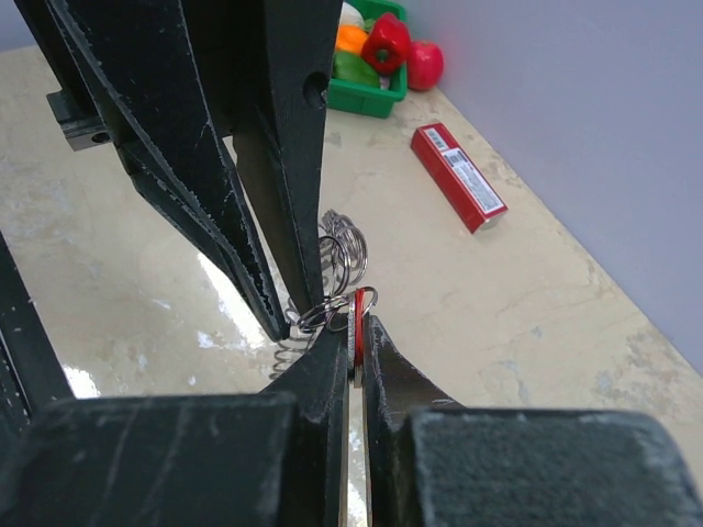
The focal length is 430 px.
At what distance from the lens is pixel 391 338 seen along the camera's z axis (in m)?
0.554

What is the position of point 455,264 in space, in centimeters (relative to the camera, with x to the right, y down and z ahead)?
(13.7, -0.9, 62.5)

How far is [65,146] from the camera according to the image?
1.913 feet

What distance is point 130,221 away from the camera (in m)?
0.553

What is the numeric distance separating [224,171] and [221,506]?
0.095 m

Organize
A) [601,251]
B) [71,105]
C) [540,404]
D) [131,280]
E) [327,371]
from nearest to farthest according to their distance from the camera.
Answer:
[327,371]
[71,105]
[131,280]
[540,404]
[601,251]

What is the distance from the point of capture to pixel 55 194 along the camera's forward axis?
549mm

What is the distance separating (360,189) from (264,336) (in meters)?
0.267

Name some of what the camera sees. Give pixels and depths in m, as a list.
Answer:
- small red key [357,309]: 0.130 m
- long red box [458,176]: 0.648 m

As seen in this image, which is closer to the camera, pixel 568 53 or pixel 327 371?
pixel 327 371

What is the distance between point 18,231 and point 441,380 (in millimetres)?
549

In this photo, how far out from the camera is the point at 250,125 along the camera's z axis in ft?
0.429

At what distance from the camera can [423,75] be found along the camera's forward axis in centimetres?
73.2

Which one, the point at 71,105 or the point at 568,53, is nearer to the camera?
the point at 71,105

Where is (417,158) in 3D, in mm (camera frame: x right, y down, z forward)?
(94, -181, 702)

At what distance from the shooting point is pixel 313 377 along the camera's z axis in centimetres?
8.9

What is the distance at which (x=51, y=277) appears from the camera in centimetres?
50.1

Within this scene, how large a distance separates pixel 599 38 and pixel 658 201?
0.226 meters
